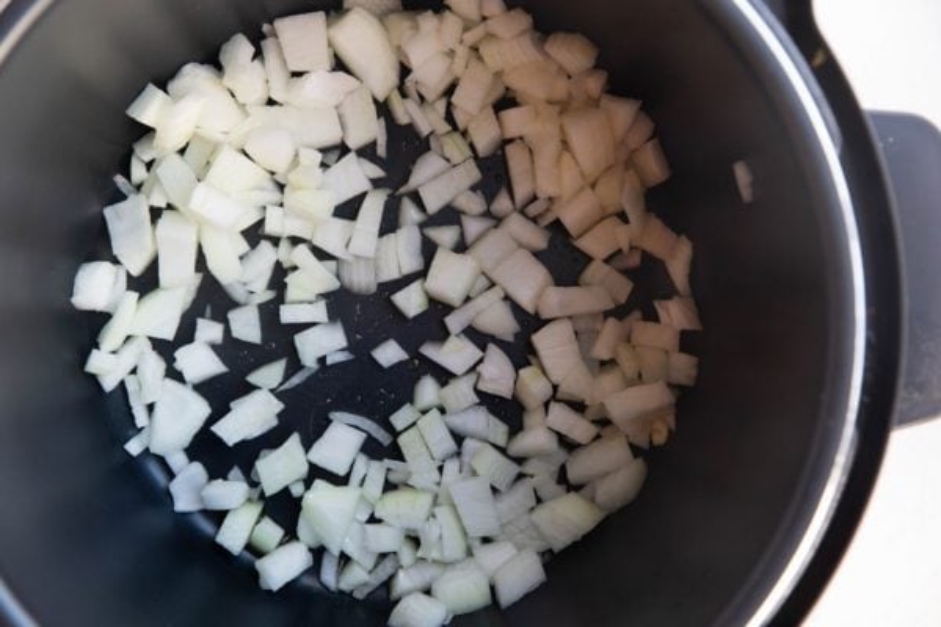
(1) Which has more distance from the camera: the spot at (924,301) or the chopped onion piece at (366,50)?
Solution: the chopped onion piece at (366,50)
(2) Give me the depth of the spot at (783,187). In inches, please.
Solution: 14.4 inches
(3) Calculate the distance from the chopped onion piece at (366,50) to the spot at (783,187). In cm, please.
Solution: 13.9 centimetres
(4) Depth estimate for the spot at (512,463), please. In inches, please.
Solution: 16.9 inches
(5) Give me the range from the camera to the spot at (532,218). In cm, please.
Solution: 43.7 centimetres
